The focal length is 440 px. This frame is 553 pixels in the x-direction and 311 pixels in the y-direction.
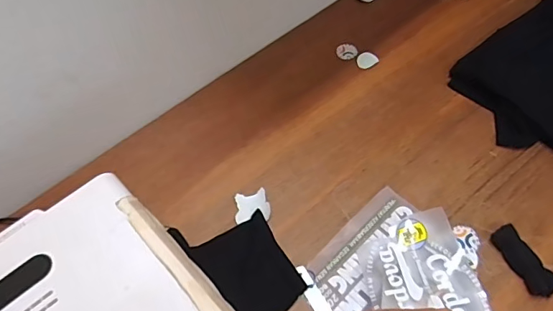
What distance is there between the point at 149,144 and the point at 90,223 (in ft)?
1.164

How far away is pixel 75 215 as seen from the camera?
713mm

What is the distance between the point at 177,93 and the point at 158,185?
0.839 feet

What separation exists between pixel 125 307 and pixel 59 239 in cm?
15.7

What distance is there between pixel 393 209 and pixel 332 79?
38.6cm

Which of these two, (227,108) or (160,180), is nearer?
(160,180)

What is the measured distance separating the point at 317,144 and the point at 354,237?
0.226 metres

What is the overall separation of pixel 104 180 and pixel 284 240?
33.9 centimetres

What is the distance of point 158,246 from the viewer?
68.2 cm

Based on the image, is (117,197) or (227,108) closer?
(117,197)

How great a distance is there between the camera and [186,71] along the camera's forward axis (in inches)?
42.25

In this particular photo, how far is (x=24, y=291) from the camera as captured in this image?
2.162 feet

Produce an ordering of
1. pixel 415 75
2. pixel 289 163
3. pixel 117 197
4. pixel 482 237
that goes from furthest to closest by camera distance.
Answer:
pixel 415 75, pixel 289 163, pixel 482 237, pixel 117 197

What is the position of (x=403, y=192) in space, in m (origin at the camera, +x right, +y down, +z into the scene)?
(0.259, 0.076, 0.896)

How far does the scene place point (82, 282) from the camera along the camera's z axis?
661mm

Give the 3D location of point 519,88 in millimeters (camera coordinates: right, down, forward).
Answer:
(553, -152, 977)

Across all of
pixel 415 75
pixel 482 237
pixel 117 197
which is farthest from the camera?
pixel 415 75

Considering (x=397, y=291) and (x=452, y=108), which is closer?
(x=397, y=291)

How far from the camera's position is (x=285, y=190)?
3.010 feet

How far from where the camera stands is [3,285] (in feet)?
2.178

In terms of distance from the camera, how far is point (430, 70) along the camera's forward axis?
1.067 meters

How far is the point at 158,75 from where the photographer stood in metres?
1.028

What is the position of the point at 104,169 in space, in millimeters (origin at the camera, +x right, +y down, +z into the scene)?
(-373, 30, 985)
